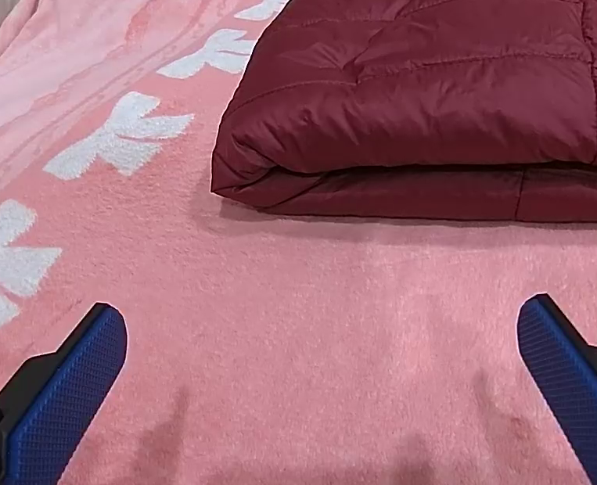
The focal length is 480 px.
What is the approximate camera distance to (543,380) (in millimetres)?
99

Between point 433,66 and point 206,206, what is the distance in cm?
13.7

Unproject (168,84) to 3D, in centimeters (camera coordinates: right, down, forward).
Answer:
(-11.3, -13.3, 38.8)

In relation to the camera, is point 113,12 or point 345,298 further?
point 113,12

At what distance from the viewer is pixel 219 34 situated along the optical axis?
463 millimetres

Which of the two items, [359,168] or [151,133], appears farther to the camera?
[151,133]

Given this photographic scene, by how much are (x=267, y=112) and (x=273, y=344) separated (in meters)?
0.098

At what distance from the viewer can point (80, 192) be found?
282 mm

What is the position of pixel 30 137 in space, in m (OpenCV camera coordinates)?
(-0.227, -0.080, 0.355)

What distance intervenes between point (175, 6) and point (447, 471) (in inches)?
21.80

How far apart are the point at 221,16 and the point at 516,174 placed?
0.433 meters

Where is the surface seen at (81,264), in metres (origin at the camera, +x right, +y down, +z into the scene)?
(-0.111, 0.014, 0.232)

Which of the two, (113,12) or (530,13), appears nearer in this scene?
(530,13)

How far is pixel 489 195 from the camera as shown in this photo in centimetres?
19.4

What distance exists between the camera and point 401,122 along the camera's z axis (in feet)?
0.599

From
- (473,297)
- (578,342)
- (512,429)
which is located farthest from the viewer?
(473,297)

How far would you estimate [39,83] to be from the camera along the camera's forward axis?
44.9cm

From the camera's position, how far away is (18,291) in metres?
0.220

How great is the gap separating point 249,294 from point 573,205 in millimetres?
146

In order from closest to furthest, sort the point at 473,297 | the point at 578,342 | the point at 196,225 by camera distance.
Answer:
the point at 578,342
the point at 473,297
the point at 196,225

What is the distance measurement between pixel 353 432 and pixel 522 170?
12.6cm

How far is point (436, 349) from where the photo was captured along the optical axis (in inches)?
6.67

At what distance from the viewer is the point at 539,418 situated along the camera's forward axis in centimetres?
13.9
